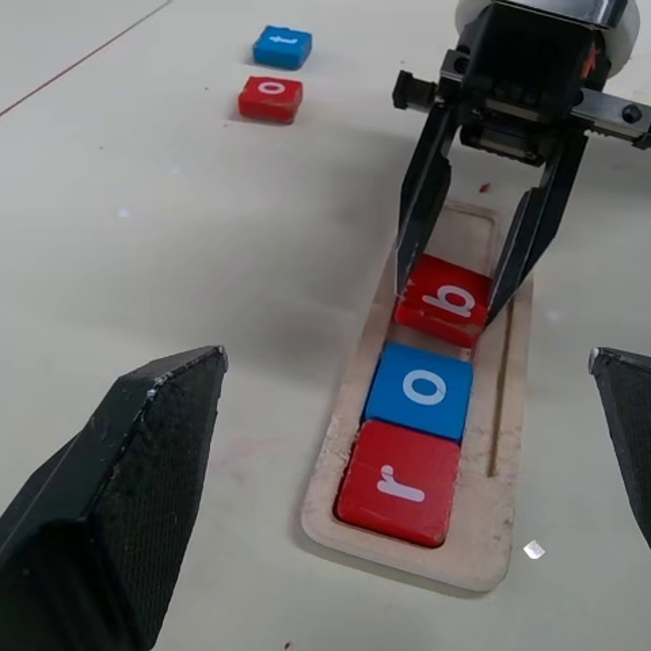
Would a 10mm slot accommodate the block at [402, 475] widthwise? True or false? -> False
